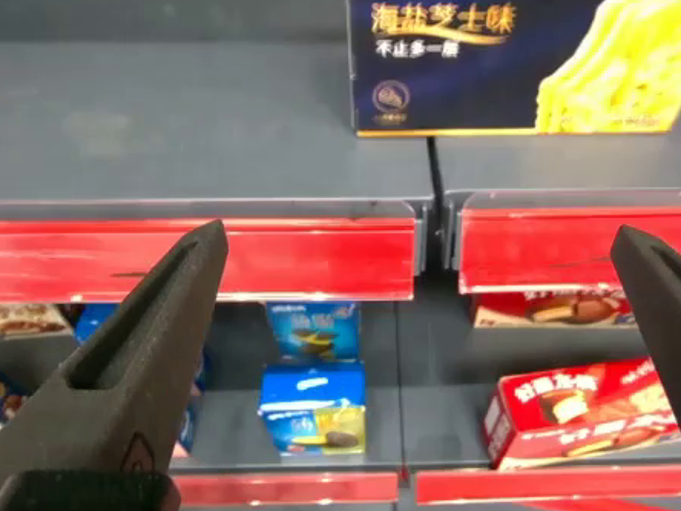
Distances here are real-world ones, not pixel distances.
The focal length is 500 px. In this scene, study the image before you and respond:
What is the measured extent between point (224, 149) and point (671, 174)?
0.218 metres

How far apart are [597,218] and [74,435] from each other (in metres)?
0.216

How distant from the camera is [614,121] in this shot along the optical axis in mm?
239

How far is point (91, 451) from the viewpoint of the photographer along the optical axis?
69 millimetres

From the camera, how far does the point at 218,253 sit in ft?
0.385

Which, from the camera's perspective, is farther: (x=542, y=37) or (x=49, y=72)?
(x=49, y=72)

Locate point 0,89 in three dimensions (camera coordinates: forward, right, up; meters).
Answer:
(0.300, -0.190, 0.094)

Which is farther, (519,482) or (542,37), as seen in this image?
(519,482)

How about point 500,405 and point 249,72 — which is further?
point 500,405

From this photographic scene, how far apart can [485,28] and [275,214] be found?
12.2 cm

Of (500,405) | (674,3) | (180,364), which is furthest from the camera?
(500,405)

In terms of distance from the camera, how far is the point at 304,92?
0.285 m

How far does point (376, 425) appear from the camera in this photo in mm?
577

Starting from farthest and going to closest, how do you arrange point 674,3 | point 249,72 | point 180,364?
point 249,72 → point 674,3 → point 180,364

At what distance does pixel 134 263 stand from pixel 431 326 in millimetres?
460

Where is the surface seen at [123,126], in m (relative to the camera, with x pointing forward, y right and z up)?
(0.274, -0.113, 0.068)

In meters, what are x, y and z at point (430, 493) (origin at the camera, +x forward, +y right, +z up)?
(0.562, 0.103, -0.271)

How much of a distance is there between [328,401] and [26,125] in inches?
12.37

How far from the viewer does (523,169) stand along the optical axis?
0.233 meters

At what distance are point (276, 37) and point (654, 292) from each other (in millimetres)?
287

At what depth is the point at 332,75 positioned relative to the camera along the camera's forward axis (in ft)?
0.962

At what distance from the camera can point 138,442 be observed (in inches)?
3.15

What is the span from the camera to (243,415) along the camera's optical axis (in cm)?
59.0
